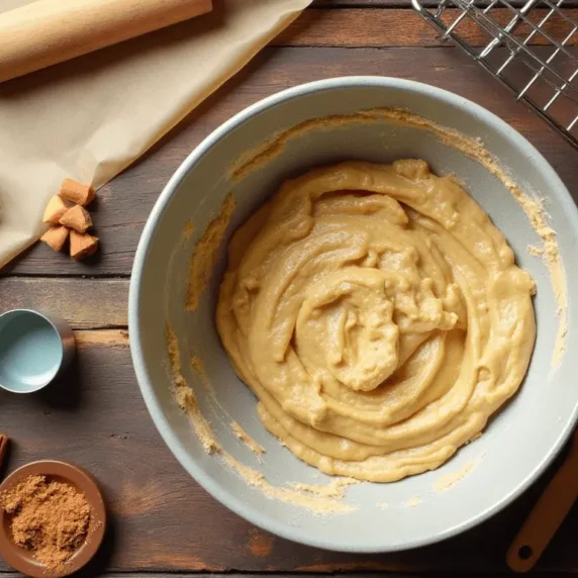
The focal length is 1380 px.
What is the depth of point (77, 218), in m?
0.863
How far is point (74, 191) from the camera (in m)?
0.866
